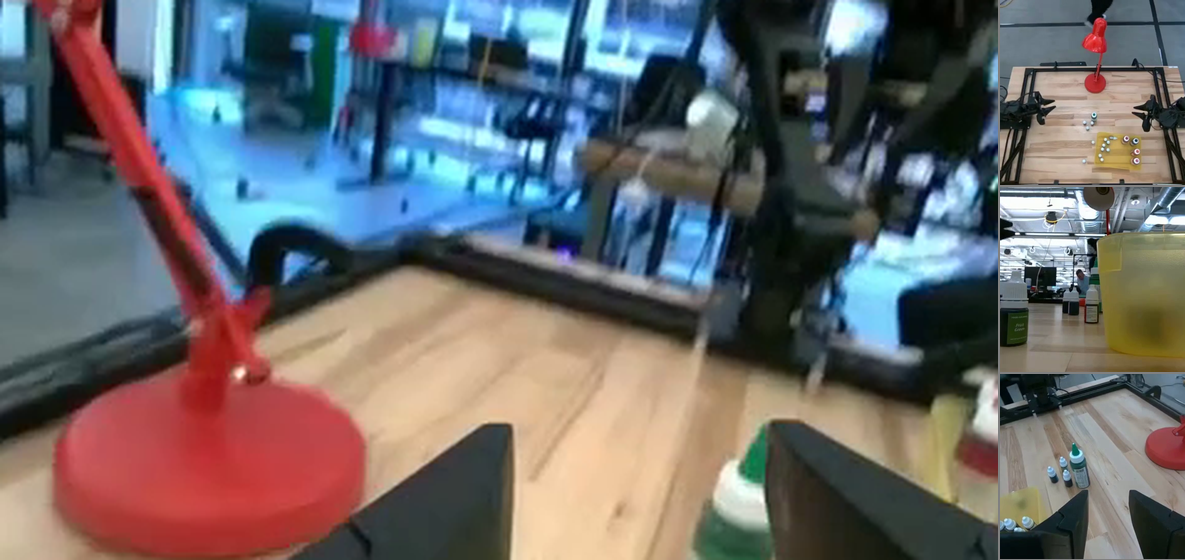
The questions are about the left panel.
Depth to the point at (937, 519), please. Give it in centimetres.
7 centimeters or so.
If I'm looking through this camera, how far away is the point at (78, 526)? Give it in centimetres.
Its depth is about 37 centimeters.
The point at (300, 18) is how far from the camera? Give it in centimetres.
Around 448 centimeters.
Please tell me the depth of the point at (55, 126) as seen from the camera. Give it in centimetres.
About 378 centimeters from the camera.
Of the point at (620, 152) and the point at (224, 33), is the latter farther from the camera? Reply YES or NO.
YES
